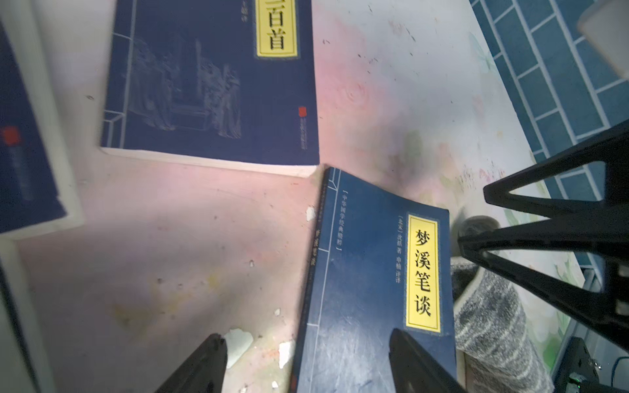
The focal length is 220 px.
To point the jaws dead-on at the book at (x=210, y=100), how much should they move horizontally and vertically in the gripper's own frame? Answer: 65 mm left, then 83 mm up
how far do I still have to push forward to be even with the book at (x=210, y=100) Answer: 100 mm
